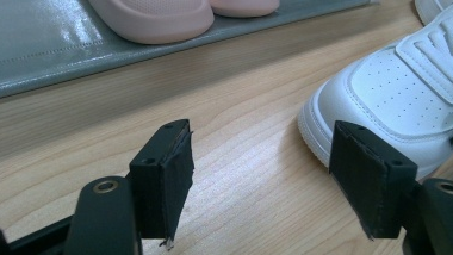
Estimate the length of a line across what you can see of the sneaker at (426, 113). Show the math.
Actual size ≈ 8.7 cm
Edges: (387, 47), (451, 154)
Size in pixels = √((451 - 387)² + (154 - 47)²) = 125 px
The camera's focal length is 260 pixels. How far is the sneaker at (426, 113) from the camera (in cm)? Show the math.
Distance = focal length · actual size / size in pixels = 260 · 8.7 / 125 = 18.1 cm
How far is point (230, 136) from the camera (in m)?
0.191
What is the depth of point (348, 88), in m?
0.168
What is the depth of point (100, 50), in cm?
19.7
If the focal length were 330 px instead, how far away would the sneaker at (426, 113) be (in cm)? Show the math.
Distance = focal length · actual size / size in pixels = 330 · 8.7 / 125 = 23.0 cm
